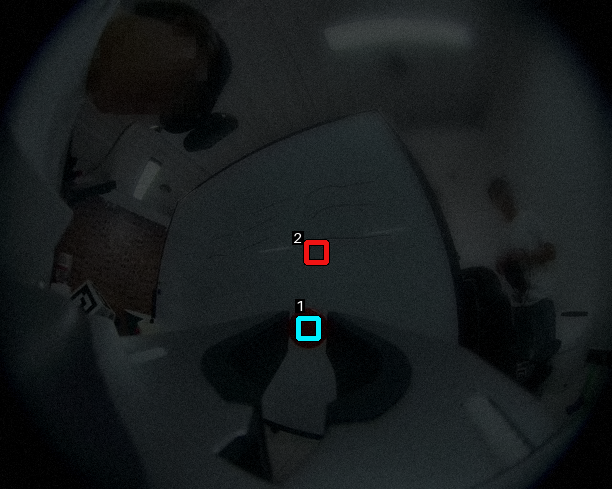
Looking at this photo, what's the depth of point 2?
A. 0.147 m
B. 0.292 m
B
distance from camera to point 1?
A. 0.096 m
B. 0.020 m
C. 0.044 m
A
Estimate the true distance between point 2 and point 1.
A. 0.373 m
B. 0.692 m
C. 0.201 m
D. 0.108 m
C
